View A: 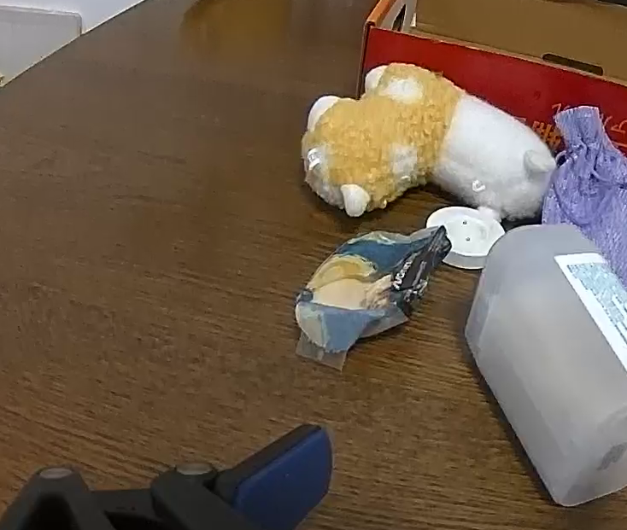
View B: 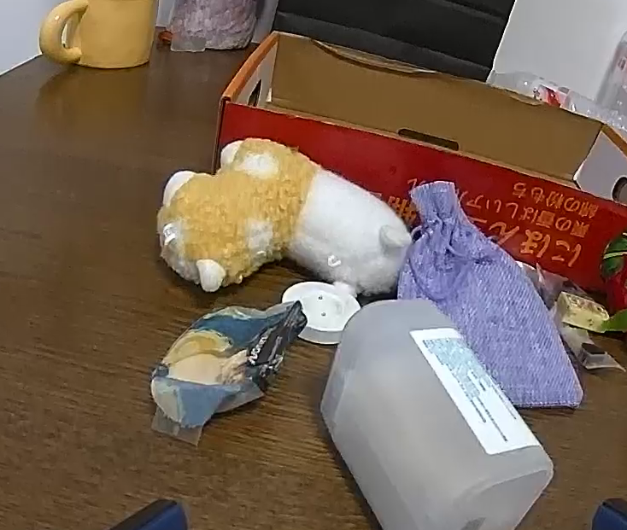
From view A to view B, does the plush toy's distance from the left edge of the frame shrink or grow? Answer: shrink
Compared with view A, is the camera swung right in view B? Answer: yes
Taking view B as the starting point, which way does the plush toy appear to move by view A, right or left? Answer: right
